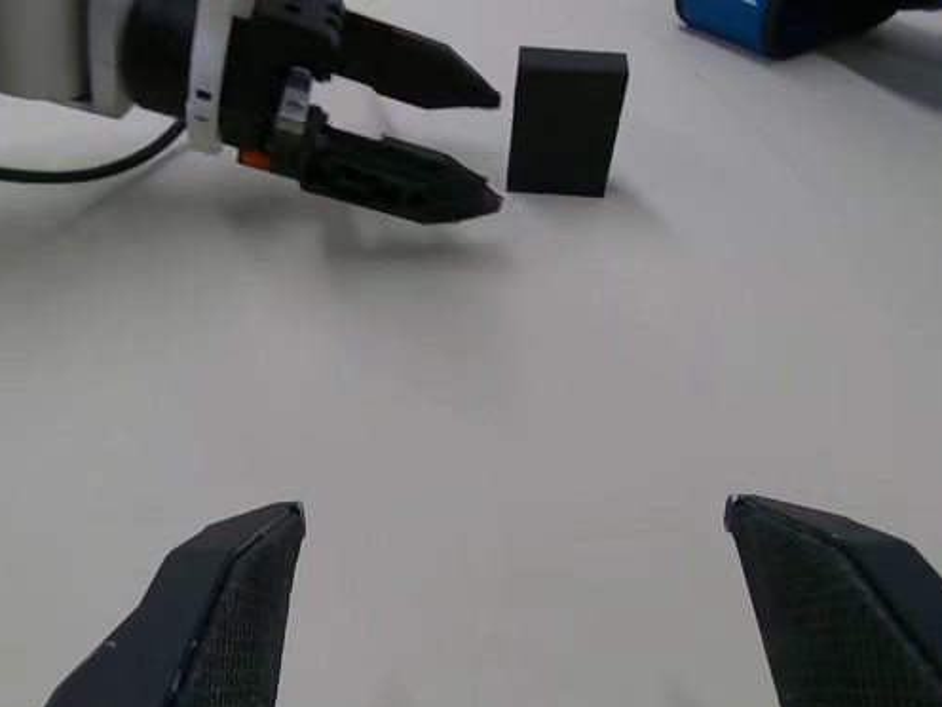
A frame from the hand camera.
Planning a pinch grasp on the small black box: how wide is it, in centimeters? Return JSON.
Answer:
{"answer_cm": 4.2}
